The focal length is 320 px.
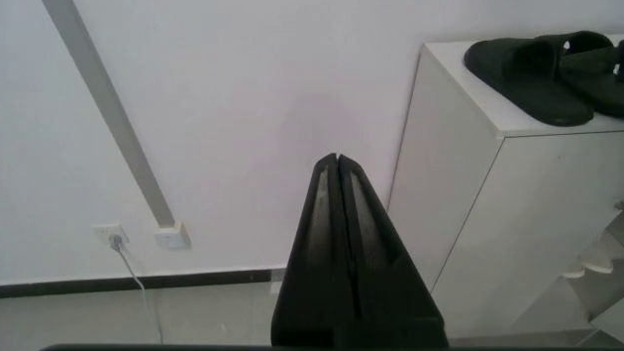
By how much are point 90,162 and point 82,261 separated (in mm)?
348

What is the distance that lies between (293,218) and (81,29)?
50.6cm

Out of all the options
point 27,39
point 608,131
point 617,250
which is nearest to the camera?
point 608,131

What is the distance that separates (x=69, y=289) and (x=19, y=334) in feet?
0.474

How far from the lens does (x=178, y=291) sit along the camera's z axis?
877 mm

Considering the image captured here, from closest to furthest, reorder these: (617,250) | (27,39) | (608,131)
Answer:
(608,131), (27,39), (617,250)

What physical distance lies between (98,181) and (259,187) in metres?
0.313

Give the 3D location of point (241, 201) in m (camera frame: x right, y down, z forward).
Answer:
(-0.155, 0.057, 0.695)

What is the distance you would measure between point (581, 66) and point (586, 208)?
0.576ft

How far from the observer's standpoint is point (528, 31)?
0.508 m

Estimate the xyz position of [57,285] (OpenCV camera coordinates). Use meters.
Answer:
(-0.679, 0.292, 0.838)

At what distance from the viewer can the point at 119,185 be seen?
636 millimetres

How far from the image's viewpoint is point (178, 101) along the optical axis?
1.727 ft

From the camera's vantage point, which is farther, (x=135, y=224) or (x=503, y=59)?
(x=135, y=224)

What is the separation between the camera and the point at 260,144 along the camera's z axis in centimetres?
59.7

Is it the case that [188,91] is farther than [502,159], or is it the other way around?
[188,91]

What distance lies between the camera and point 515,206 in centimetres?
38.5

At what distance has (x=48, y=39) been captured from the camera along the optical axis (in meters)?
0.447

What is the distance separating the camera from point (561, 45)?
0.367m

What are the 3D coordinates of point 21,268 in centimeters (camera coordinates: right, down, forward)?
(-73.2, 23.3, 78.9)

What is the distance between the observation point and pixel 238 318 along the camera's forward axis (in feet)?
2.740

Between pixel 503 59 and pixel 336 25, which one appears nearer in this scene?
pixel 503 59

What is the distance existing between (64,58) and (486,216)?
2.042ft
